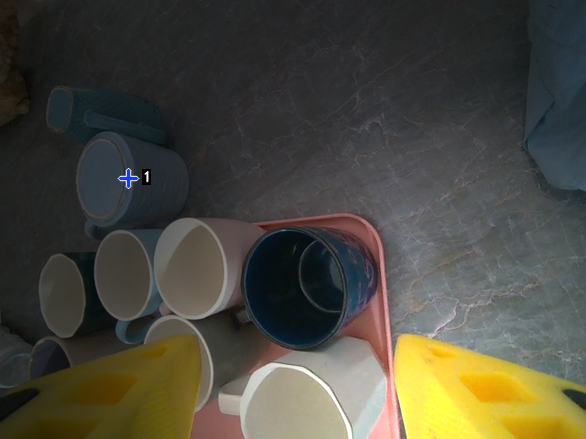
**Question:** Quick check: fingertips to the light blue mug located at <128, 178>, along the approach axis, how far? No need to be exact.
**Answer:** Counting only the direction the gripper points, the light blue mug located at <128, 178> is ahead of the jaw tips by 27 centimeters.

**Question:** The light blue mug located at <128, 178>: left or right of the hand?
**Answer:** For alignment with the light blue mug located at <128, 178>, the direction of travel is left.

